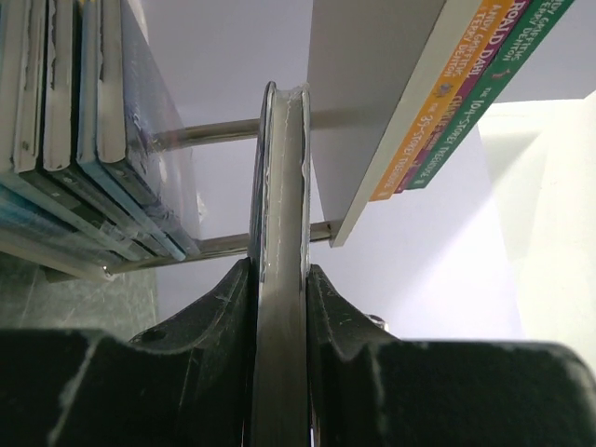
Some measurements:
(1) Please compute the straight-line distance between the point at <358, 31> and the point at <511, 64>.
a: 36.5cm
b: 9.3cm
c: 23.1cm
d: 14.6cm
Solution: b
(2) How far is the point at <548, 223> located from the point at <470, 123>?
a: 188.9cm
b: 99.6cm
Solution: b
(3) closer to camera: the point at <511, 64> or the point at <358, 31>?
a: the point at <358, 31>
b: the point at <511, 64>
Solution: b
(4) How far from the point at <507, 189> is the point at <139, 161>?
a: 17.1cm
b: 31.5cm
c: 58.1cm
d: 107.3cm
Solution: d
(5) Depth-wise, the point at <507, 189> or the point at <139, 161>: which comes first?
a: the point at <507, 189>
b: the point at <139, 161>
Solution: b
(6) From this vantage point, how far off is the point at <304, 96>?
a: 22.2cm
b: 13.9cm
c: 8.7cm
d: 35.6cm
Solution: b
(7) the camera and the point at <548, 223> more than 200cm apart?
a: No
b: Yes
Solution: a
